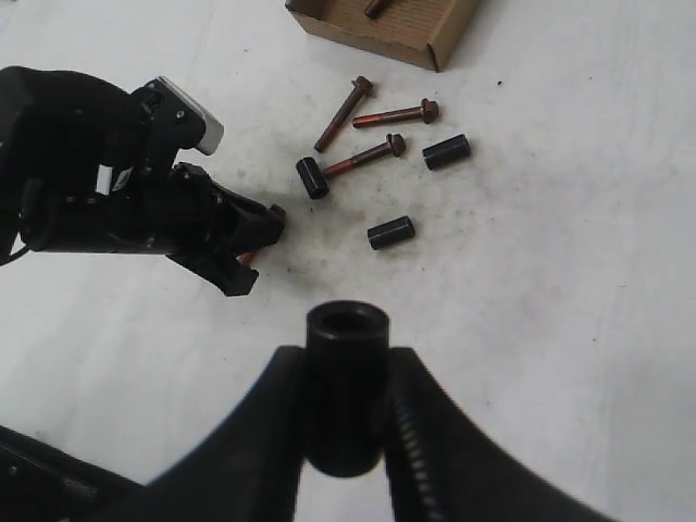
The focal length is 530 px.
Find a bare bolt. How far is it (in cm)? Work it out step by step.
Position in the image: (395, 146)
Opposite edges: (332, 179), (403, 139)
Size in the image = √((403 - 332)² + (179 - 139)²) = 81 px
True size ≈ 7.1 cm
Distance = focal length · true size / size in the image = 530 · 7.1 / 81 = 46.5 cm
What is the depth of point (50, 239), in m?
0.305
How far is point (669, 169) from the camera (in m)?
0.359
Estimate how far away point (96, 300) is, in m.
0.533
